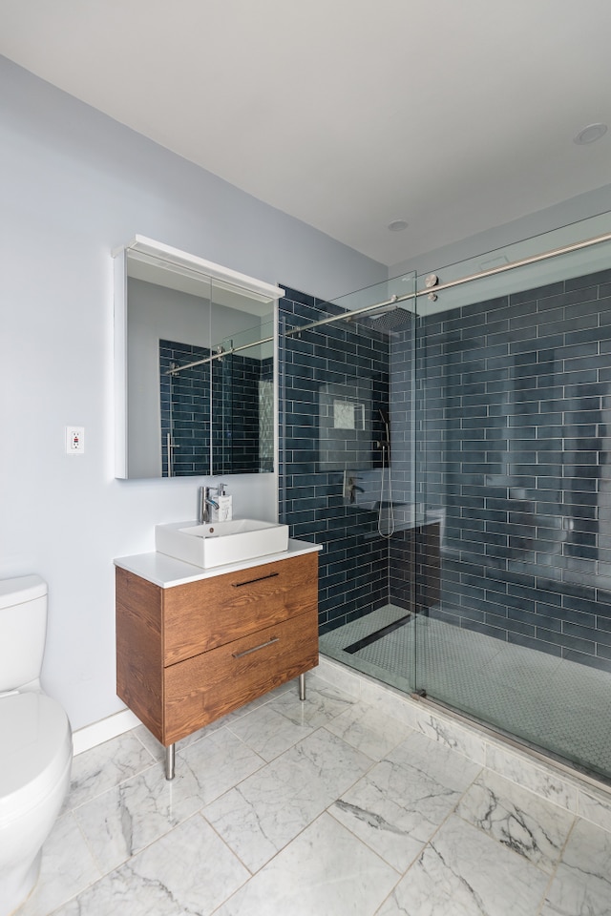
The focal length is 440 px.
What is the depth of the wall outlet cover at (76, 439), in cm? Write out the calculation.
Opposite edges: (75, 426), (75, 455)
Real size ~ 11.4 cm
Size in the image = 455 - 426 = 29 px
Depth = focal length * real size / size in the image = 440 * 11.4 / 29 = 173.0 cm
